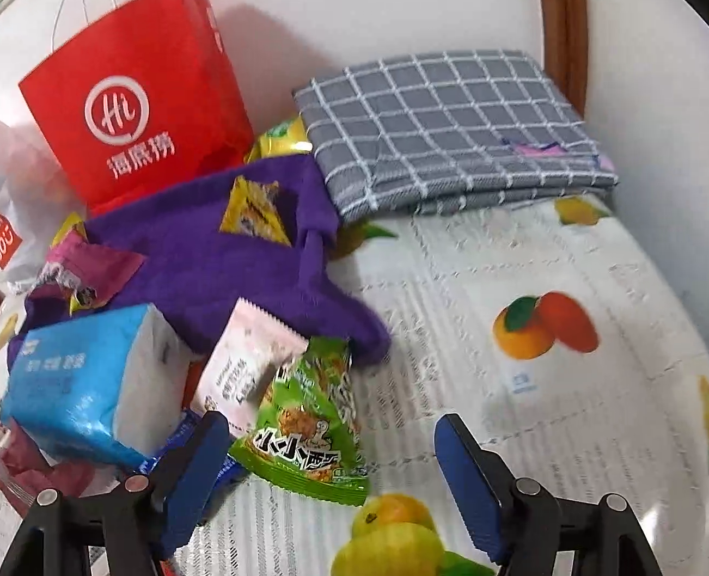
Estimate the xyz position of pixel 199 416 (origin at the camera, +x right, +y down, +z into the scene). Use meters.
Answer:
(-0.091, 0.074, 0.170)

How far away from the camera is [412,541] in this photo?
122 millimetres

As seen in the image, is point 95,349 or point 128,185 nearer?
point 95,349

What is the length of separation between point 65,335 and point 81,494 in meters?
0.112

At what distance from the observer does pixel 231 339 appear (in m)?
0.179

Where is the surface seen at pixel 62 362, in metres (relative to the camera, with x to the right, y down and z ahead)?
(-0.182, 0.040, 0.147)

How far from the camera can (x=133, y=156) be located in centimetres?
30.3

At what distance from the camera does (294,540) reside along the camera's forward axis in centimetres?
12.7

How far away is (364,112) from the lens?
333 millimetres

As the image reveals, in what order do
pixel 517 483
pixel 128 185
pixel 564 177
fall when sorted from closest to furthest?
pixel 517 483 < pixel 564 177 < pixel 128 185

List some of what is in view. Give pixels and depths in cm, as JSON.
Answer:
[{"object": "red bag", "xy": [140, 95], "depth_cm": 25.4}]

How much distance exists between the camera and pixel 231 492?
14.6 cm

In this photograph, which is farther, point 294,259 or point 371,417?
point 294,259

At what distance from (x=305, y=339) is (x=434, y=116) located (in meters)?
0.291

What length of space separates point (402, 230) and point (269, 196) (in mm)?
114

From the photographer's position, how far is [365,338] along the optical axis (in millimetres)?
192

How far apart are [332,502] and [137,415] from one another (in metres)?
0.114

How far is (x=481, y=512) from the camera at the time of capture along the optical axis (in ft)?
0.216
